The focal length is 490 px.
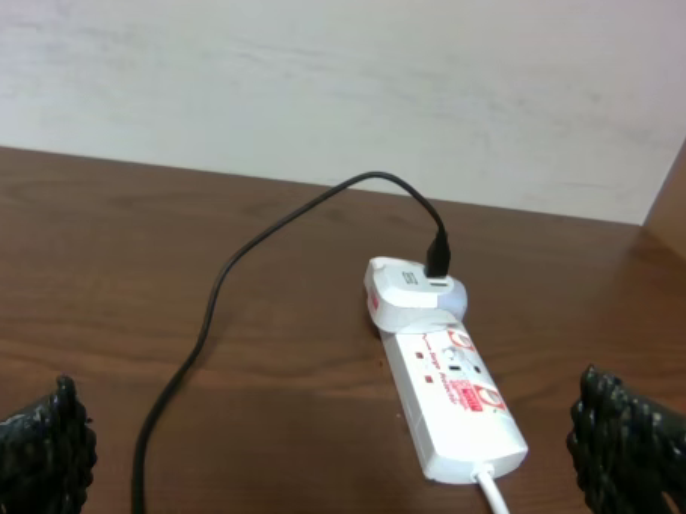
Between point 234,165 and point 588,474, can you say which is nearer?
point 588,474

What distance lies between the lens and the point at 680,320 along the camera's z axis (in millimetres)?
492

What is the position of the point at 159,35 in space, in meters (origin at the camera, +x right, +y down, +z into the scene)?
(-0.197, -0.237, 0.510)

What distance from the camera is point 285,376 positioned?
32.8 centimetres

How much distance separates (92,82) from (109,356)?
14.05 inches

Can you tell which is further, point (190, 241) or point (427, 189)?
point (427, 189)

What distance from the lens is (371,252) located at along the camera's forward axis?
0.492m

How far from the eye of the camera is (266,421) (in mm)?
293

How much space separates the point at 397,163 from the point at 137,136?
315 mm

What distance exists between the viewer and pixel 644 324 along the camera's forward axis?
1.555ft

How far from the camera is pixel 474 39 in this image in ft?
1.810

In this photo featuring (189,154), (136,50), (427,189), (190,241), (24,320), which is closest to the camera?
(24,320)

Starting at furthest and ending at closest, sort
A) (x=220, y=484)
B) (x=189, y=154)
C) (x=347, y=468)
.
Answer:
(x=189, y=154), (x=347, y=468), (x=220, y=484)

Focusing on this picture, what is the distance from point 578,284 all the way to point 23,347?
49.9 centimetres

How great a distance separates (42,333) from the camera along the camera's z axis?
0.318 m

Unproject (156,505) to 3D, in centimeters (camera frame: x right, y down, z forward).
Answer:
(-9.2, 12.2, 23.6)

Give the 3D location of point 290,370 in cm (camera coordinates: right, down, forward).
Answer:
(-3.6, 7.7, 33.3)

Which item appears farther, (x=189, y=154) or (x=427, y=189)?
(x=427, y=189)

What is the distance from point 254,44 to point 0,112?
29.7cm

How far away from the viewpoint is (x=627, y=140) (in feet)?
2.098

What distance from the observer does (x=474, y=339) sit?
402 mm

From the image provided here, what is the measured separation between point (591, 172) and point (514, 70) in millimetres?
186

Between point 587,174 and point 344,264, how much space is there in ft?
1.286
